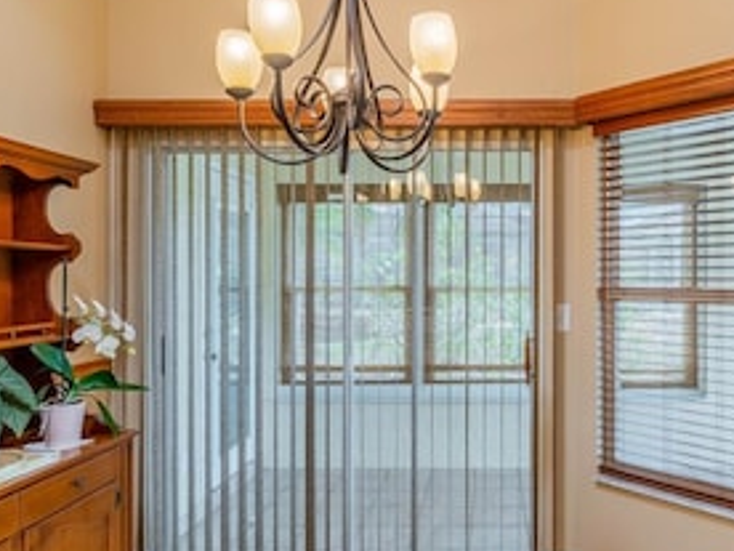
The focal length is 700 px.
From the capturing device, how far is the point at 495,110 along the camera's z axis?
3.31 m

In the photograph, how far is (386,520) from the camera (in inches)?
141

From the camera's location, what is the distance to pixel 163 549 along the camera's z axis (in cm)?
375

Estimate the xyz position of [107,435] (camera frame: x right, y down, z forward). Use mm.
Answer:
(-958, 614, 2952)

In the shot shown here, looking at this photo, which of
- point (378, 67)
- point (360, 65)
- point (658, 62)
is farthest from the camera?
point (378, 67)

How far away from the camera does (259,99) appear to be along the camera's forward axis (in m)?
3.53

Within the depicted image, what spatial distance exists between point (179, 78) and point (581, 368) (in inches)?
96.5

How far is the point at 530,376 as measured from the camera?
134 inches

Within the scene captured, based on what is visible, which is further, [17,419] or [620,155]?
[620,155]

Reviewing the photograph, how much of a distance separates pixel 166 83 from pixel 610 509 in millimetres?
3015

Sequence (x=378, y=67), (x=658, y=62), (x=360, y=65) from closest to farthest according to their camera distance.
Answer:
(x=360, y=65) < (x=658, y=62) < (x=378, y=67)

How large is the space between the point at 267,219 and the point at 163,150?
0.62 m

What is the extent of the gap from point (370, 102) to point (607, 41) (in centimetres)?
165

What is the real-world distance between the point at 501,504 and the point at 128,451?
67.8 inches

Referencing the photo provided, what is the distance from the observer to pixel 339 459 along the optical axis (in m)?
3.60

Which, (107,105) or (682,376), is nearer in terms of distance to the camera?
(682,376)

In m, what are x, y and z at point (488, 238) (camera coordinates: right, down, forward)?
(0.62, -0.19, 3.43)

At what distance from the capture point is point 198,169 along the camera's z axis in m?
3.68

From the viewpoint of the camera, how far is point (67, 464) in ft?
8.51

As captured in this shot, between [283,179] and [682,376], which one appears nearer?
[682,376]

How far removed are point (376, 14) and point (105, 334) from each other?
1.91 m

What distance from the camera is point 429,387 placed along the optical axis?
3.51 meters

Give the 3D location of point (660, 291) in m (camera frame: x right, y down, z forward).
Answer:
(1.35, 0.07, 3.01)
